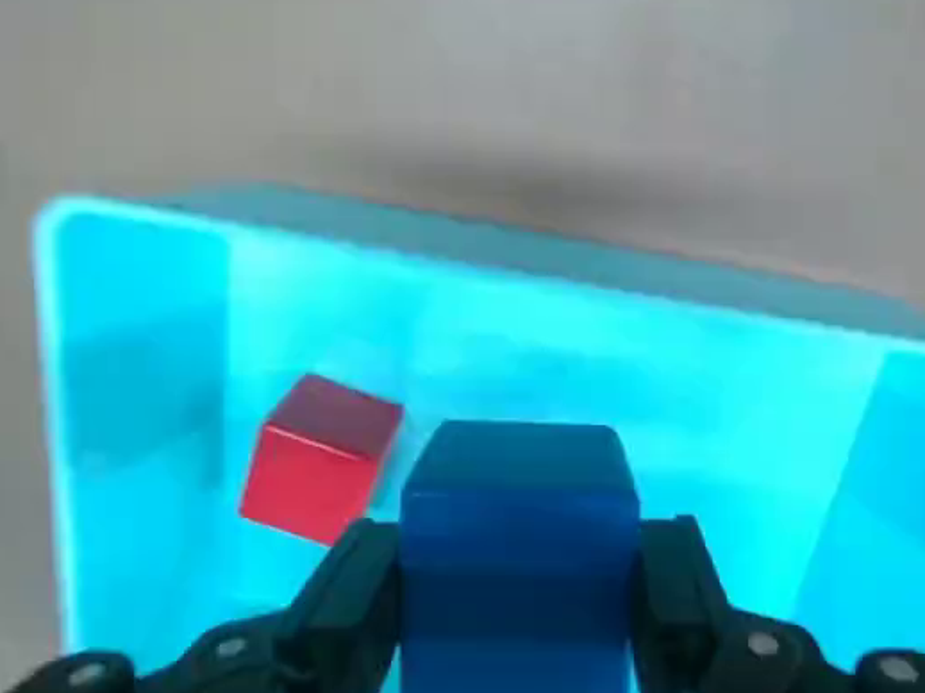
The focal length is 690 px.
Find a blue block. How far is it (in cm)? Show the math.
Position in the image: (520, 559)
Endpoints: (400, 562), (632, 567)
Size in the image = √((632 − 400)² + (567 − 562)²) = 232 px
Real size ≈ 4.2 cm
Distance = focal length × real size ÷ size in the image = 690 × 4.2 ÷ 232 = 12.5 cm
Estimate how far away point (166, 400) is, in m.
0.271
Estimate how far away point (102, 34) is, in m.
0.269
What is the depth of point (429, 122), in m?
0.283
